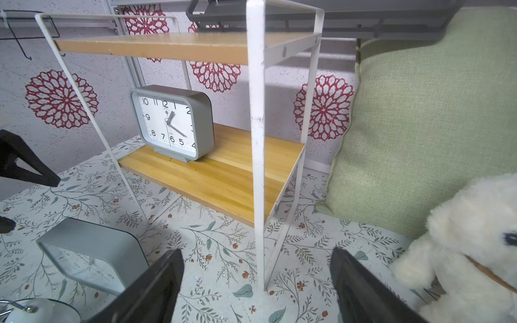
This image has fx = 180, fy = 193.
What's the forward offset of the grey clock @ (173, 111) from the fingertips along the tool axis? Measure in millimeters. 231 mm
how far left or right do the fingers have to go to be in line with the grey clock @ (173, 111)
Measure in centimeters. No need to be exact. left 14 cm
